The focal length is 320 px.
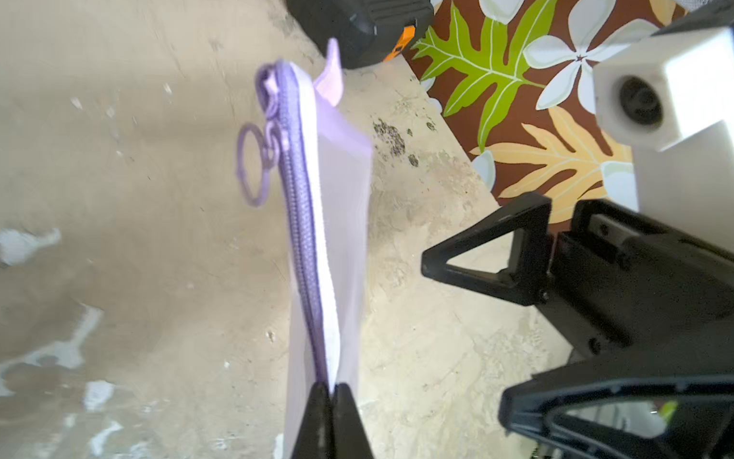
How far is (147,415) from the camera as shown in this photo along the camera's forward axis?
7.32 inches

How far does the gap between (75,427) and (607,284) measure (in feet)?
0.950

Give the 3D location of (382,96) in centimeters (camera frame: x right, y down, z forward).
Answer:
(2.0, -18.3, 47.6)

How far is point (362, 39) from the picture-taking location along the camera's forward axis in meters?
0.402

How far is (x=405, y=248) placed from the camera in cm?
37.8

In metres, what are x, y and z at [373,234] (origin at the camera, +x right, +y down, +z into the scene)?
(0.005, 0.004, 0.356)

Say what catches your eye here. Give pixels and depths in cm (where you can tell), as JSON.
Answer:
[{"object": "pouch", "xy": [336, 215]}, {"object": "black hard case", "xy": [357, 10], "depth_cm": 38.9}]

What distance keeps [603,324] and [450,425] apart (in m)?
0.201

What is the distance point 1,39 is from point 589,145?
670 millimetres

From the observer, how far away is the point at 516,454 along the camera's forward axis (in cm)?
36.3

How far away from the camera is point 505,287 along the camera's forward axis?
0.212 meters

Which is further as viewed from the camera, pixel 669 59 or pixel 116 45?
pixel 116 45

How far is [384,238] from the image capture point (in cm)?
36.4

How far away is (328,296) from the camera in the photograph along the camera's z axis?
0.298ft

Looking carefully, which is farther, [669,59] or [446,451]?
[446,451]

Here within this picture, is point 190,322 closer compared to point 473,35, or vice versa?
point 190,322

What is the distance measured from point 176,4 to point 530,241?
39.1cm

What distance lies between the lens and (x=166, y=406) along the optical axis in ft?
0.635
